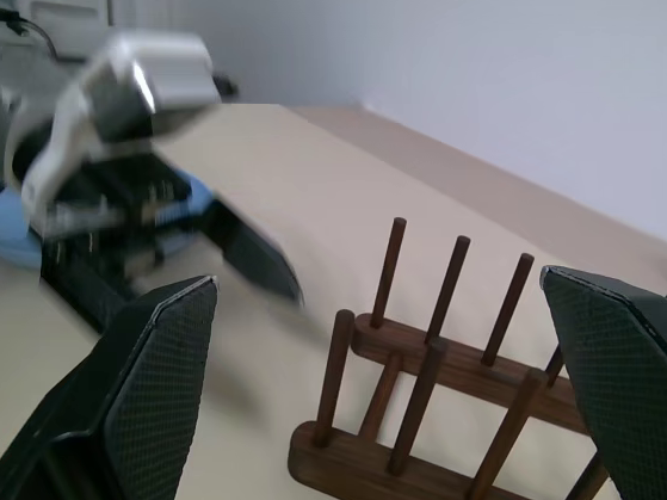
### please estimate depth for the point at x=127, y=341
0.07 metres from the camera.

### How far back from the lens is the rack seen at x=442, y=448?
0.25 metres or so.

### distance camera the point at x=491, y=495
0.21 metres.

### Need the farther of the point at x=82, y=436 and the point at x=387, y=462 from the camera.
The point at x=387, y=462.

### Which of the two, the point at x=93, y=352 or the point at x=128, y=270, is further from the camera?
The point at x=128, y=270 lies farther out.

### From the camera's point of view, is the point at x=454, y=428 more than 0.21 metres away? Yes or no?
yes

### Next, the distance between the point at x=387, y=462 and the rack seen at x=442, y=448.
My estimate is 0.04 metres.

